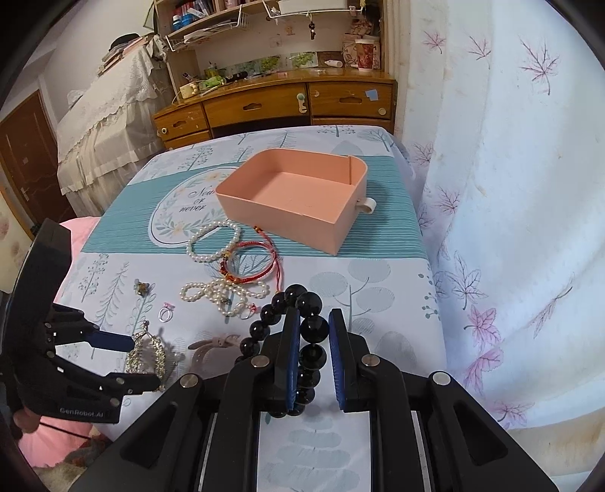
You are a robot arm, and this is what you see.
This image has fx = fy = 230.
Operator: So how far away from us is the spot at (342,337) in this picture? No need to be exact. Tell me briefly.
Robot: The distance between the lens and the spot at (342,337) is 9 cm.
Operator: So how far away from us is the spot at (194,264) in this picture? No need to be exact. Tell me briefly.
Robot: The distance between the lens and the spot at (194,264) is 27 cm.
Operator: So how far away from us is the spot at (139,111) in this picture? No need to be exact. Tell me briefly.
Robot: The distance between the lens and the spot at (139,111) is 82 cm.
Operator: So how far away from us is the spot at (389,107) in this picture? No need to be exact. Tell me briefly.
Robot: The distance between the lens and the spot at (389,107) is 76 cm.
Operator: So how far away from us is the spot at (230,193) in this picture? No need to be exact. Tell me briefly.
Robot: The distance between the lens and the spot at (230,193) is 31 cm.
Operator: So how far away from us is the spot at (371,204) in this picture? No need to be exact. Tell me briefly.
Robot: The distance between the lens and the spot at (371,204) is 26 cm.
